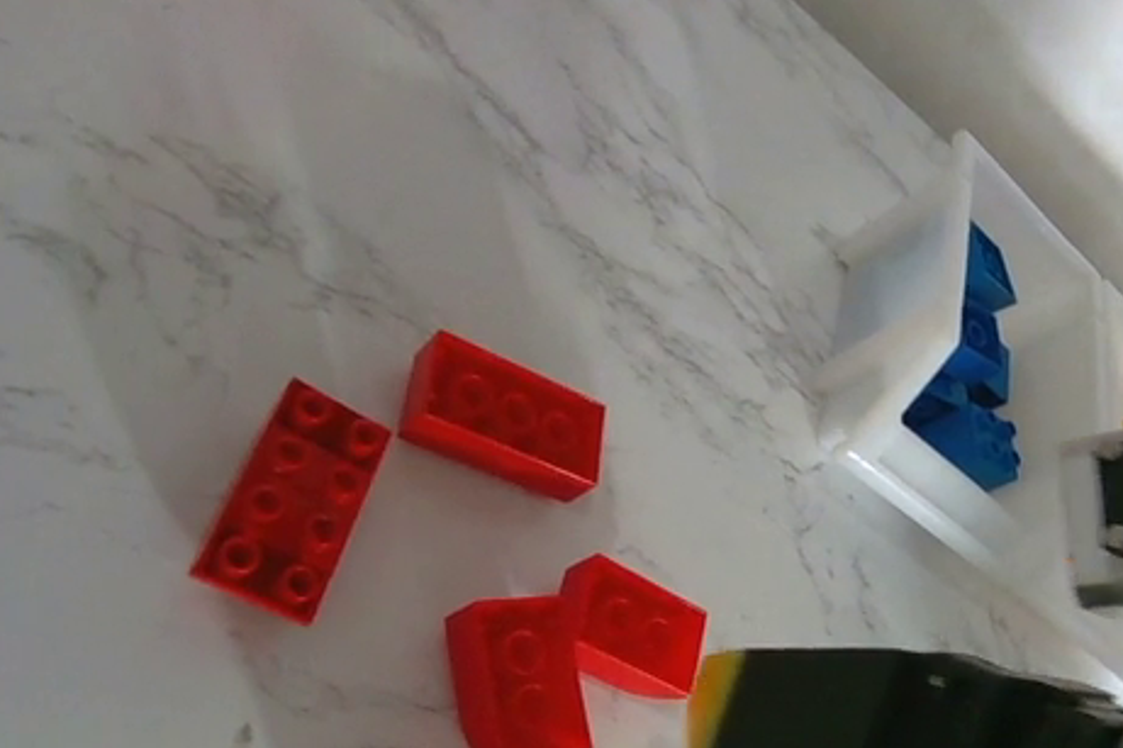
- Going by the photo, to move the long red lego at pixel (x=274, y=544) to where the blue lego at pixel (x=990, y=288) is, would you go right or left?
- Right
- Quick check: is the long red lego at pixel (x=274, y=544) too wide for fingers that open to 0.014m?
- Yes
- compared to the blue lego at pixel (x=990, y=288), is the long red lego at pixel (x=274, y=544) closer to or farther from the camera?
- Closer
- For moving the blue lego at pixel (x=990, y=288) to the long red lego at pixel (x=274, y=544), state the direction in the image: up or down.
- Down
